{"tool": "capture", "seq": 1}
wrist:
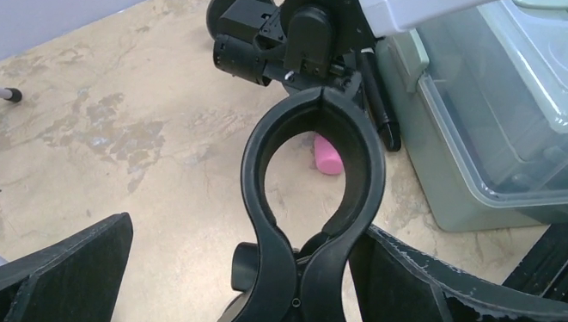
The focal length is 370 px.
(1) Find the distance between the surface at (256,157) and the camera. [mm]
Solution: 118mm
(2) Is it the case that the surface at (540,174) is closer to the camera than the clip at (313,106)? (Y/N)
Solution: N
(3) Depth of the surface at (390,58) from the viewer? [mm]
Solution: 529mm
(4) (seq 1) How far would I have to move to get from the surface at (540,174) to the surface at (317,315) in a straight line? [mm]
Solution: 324mm
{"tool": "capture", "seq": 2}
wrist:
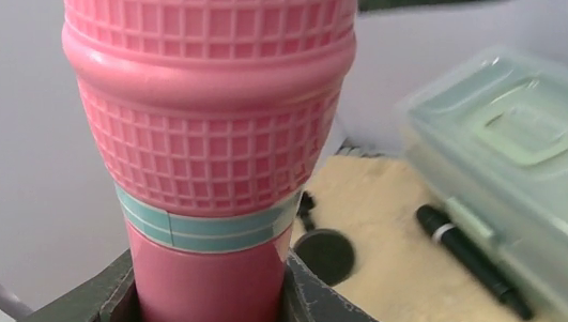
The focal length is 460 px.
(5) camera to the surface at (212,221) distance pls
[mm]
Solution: 74mm
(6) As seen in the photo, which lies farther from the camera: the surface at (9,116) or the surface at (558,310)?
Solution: the surface at (9,116)
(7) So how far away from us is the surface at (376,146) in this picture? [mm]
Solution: 1090mm
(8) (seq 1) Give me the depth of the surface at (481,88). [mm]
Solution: 375mm
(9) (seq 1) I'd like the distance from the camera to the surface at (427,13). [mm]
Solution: 240mm
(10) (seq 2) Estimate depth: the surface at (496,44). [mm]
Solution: 737mm
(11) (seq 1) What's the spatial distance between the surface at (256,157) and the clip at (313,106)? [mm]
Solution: 28mm
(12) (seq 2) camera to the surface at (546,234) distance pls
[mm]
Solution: 482mm
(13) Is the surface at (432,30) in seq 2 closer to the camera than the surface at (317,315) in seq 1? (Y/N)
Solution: N
